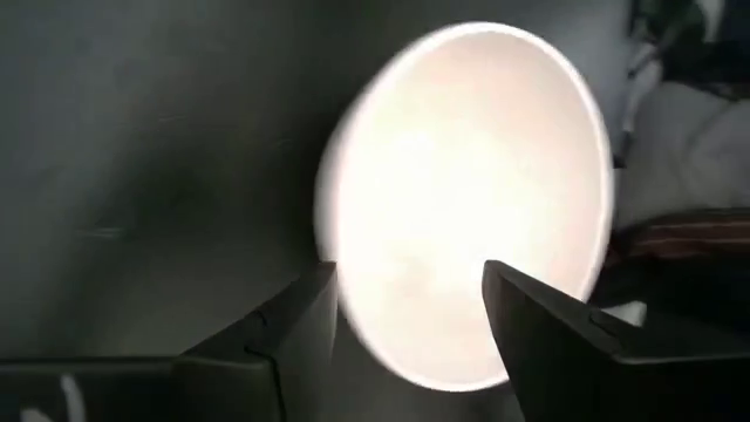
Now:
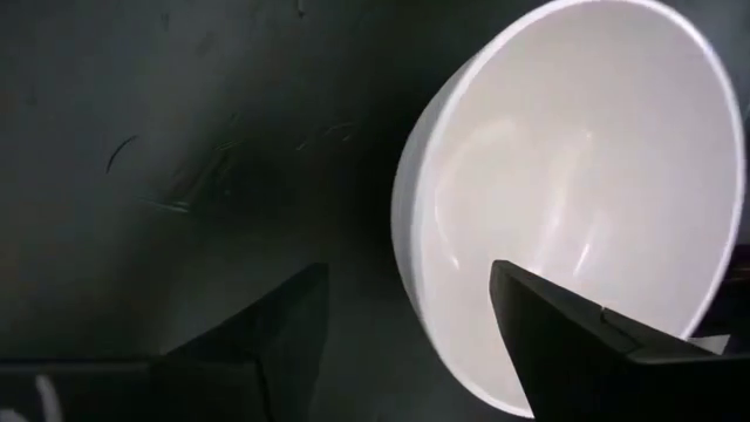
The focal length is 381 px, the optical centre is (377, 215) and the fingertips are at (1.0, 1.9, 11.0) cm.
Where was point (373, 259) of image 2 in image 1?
[298, 265]
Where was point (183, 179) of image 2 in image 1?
[110, 204]
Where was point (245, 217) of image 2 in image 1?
[176, 235]
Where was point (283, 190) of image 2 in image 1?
[212, 207]
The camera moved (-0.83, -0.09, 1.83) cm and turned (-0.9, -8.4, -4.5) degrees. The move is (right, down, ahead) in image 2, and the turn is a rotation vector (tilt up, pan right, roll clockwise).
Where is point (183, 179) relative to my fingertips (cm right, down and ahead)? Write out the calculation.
Match in image 1: (110, 204)
Lens distortion: small
Without the rotation = (110, 204) rotated by (0.9, 8.4, 4.5) degrees = (187, 182)
Parallax in x = 187 - 183 = 4 px, too small to triangulate
Depth by eye ~ 16.0 cm
Right of the camera ~ -8.3 cm
Down from the camera ~ -1.5 cm
Offset = (right, down, depth) - fingertips = (-8.3, -1.5, 16.0) - (1.0, 1.9, 11.0) = (-9.3, -3.4, 5.0) cm
Between the fingers? no
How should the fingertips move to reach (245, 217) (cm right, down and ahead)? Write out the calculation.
Match in image 1: (176, 235)
Lens distortion: small
Without the rotation = (176, 235) rotated by (0.9, 8.4, 4.5) degrees = (242, 215)
Parallax in x = 242 - 245 = -3 px, too small to triangulate
Depth by eye ~ 17.1 cm
Right of the camera = (x - centre x) * depth / focal length = (245 - 377) * 17.1 / 381 = -5.9 cm
Down from the camera = (y - centre y) * depth / focal length = (217 - 215) * 17.1 / 381 = 0.1 cm
Offset = (right, down, depth) - fingertips = (-5.9, 0.1, 17.1) - (1.0, 1.9, 11.0) = (-6.9, -1.8, 6.1) cm
Between the fingers? no
